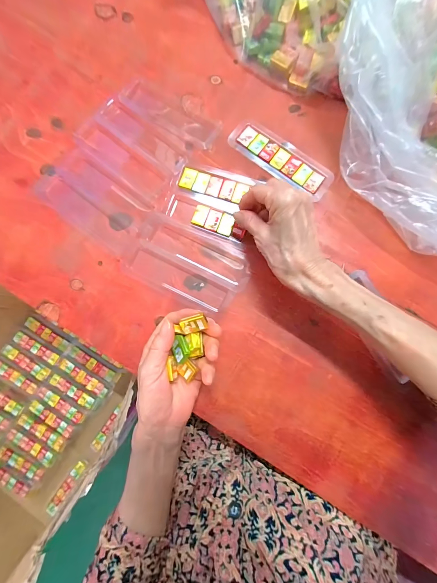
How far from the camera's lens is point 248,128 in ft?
1.084

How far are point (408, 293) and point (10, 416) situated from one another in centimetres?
83.8

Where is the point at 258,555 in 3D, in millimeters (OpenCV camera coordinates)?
(40, 265, 261)

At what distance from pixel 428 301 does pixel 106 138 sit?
0.460 meters

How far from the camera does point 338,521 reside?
285 millimetres

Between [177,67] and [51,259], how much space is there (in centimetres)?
31.5

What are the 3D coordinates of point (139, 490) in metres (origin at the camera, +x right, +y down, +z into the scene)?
(-0.082, 0.206, 0.269)

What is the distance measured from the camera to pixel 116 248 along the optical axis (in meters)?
0.325

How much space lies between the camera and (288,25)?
33.8 centimetres

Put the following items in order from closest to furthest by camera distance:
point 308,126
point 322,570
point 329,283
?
1. point 329,283
2. point 322,570
3. point 308,126

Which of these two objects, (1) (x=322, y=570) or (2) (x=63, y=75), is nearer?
(1) (x=322, y=570)

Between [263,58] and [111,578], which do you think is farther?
[263,58]

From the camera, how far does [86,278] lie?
323mm

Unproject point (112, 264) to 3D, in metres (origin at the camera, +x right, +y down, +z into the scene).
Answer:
(-0.131, -0.034, 0.321)

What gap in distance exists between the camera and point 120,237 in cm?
32.6

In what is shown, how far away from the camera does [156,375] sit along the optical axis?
0.246 metres

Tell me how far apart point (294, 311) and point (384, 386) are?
0.129m

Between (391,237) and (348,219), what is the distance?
0.055 m

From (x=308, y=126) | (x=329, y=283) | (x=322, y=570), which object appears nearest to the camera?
(x=329, y=283)

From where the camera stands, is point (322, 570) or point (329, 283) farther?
point (322, 570)

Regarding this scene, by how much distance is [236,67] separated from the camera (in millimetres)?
357

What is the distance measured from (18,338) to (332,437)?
0.711 meters

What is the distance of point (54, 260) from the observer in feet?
1.086
